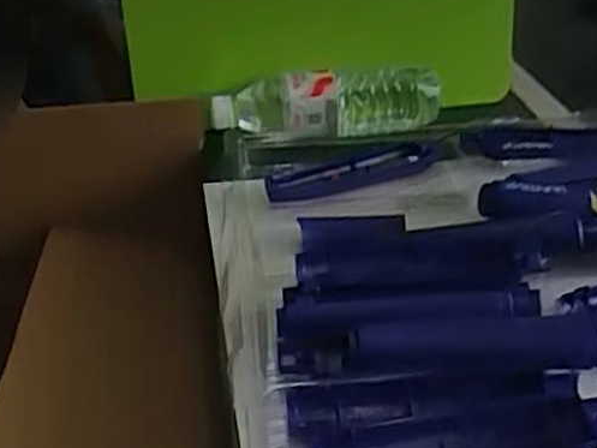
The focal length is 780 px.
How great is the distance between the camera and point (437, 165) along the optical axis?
2.409 feet

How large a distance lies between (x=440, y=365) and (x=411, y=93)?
38.8 cm

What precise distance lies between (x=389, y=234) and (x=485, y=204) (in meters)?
0.076

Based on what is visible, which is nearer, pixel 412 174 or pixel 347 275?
pixel 347 275

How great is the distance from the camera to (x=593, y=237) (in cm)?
56.1

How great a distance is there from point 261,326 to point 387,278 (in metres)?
0.092

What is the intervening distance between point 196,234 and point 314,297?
0.318m

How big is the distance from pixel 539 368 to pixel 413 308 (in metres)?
0.086

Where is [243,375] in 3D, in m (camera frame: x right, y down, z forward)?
(-0.033, 0.091, 0.469)

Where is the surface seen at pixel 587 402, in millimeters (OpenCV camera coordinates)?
(161, 99, 431)

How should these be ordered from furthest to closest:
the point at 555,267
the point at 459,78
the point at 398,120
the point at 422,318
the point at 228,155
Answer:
the point at 459,78 > the point at 398,120 > the point at 228,155 > the point at 555,267 > the point at 422,318

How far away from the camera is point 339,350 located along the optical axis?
0.482 m

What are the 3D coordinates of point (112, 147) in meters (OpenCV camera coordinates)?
(-0.188, -0.078, 0.789)

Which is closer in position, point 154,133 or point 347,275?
point 347,275

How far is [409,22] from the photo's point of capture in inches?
32.39

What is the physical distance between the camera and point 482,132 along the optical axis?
0.766m

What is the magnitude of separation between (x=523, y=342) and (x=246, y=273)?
190 millimetres

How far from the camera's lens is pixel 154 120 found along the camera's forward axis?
74.3 cm

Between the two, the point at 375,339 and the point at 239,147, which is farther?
the point at 239,147

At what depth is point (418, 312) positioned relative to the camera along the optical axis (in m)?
0.497

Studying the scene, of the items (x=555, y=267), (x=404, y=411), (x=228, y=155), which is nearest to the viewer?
(x=404, y=411)

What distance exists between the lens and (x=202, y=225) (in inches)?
31.60

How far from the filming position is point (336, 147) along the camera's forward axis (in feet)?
2.474
